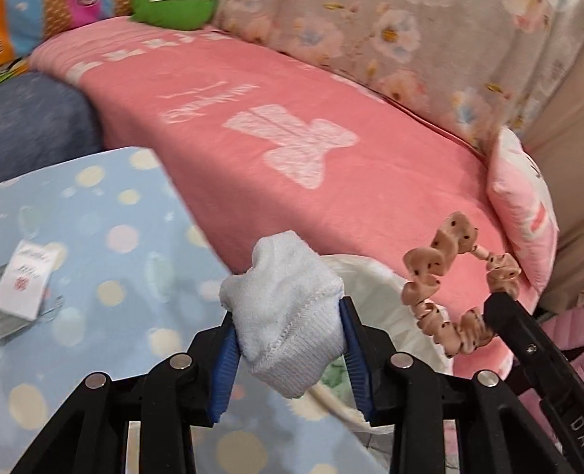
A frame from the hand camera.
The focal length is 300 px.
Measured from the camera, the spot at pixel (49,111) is 48 cm away.
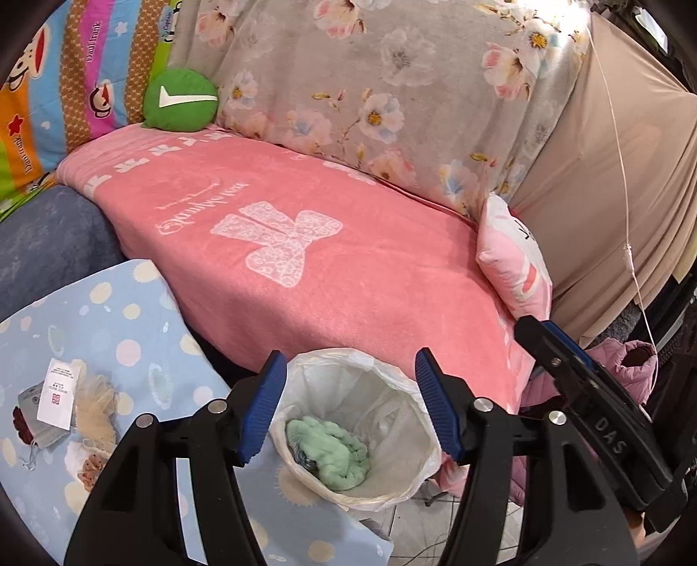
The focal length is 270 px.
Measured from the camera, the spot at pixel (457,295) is 59 cm away.
